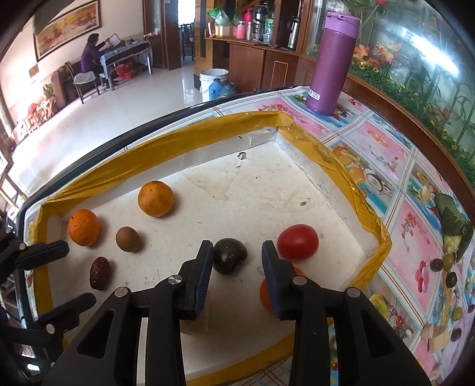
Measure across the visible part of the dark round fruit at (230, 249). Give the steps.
Physical size ≈ 2.7 cm
Edges: (230, 237), (230, 274)
Apparent size = 274 - 237 = 37 px
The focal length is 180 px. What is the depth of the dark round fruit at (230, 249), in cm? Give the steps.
Depth = focal length * physical size / apparent size = 180 * 2.7 / 37 = 13.1 cm
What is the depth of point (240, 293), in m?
0.13
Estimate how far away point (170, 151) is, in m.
0.17
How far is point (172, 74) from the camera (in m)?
2.54
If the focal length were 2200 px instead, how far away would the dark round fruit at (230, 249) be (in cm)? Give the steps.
Depth = focal length * physical size / apparent size = 2200 * 2.7 / 37 = 160.5 cm
